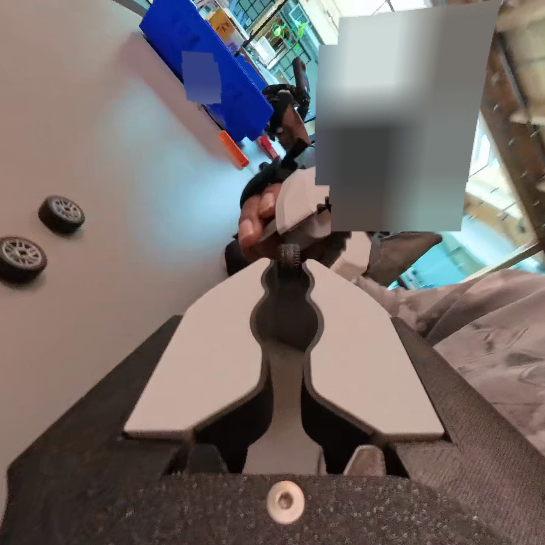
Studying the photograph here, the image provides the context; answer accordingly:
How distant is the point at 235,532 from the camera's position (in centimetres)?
4.4

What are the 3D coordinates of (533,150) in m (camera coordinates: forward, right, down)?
(4.654, 4.006, -1.857)

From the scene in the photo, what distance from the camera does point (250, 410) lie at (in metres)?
0.07

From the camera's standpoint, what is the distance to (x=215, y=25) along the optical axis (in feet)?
2.94

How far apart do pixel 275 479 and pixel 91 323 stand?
15.3cm

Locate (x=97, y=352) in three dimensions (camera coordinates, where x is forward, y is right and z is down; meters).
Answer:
(0.163, -0.088, 0.041)

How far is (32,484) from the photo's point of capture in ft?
0.18

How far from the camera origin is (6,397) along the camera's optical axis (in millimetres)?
123

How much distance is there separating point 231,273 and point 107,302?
14.2 centimetres

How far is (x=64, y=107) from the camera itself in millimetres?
270

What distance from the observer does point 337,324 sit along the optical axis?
89mm

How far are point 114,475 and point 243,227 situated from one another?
0.19 metres

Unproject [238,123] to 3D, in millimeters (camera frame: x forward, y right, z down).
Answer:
(683, -69, -312)

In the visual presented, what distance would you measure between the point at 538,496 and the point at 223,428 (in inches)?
2.30

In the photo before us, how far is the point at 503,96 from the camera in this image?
4.40m

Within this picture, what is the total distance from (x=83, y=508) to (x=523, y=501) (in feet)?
0.24

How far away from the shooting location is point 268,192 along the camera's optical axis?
0.789 ft
